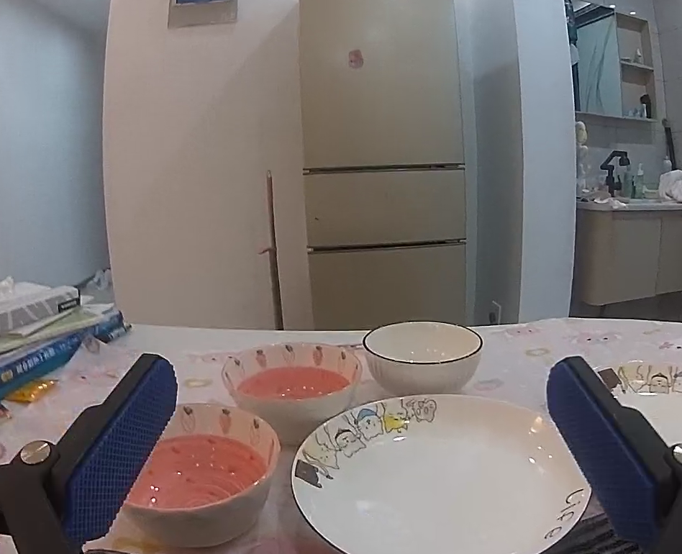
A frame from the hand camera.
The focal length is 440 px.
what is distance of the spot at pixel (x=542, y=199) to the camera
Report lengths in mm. 1469mm
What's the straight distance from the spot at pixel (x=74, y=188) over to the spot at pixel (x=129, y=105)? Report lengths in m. 2.088m
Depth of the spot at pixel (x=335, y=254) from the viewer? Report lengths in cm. 138.3cm
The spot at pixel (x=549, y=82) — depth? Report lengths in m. 1.372m
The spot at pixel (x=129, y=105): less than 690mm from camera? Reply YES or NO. NO
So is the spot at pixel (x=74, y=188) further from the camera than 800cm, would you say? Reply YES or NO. NO
